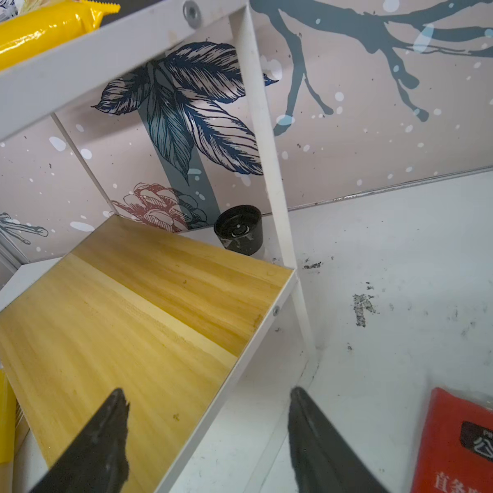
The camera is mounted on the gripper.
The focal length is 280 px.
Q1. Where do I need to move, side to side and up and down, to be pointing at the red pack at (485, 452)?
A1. right by 209 mm, down by 138 mm

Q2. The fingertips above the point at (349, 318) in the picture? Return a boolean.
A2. false

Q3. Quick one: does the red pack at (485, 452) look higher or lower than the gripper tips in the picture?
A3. lower

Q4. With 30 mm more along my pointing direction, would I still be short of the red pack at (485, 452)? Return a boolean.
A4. true

